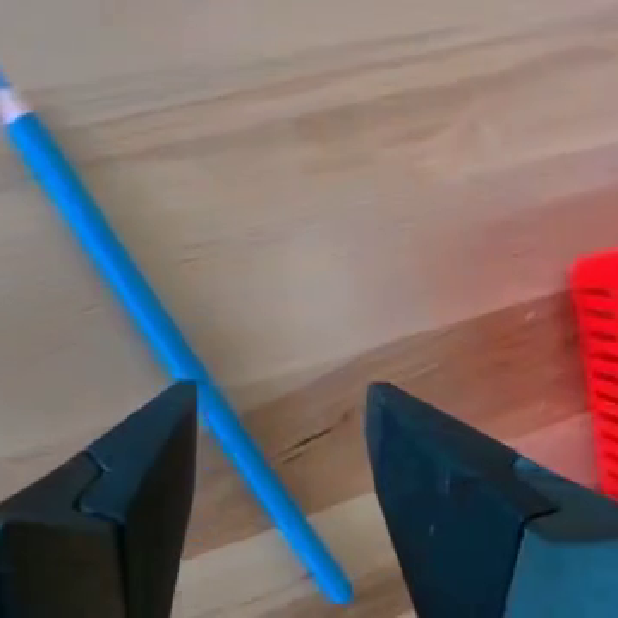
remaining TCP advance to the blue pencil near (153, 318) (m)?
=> 0.038 metres
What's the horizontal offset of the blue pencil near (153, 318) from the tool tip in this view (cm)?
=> left: 3.3 centimetres
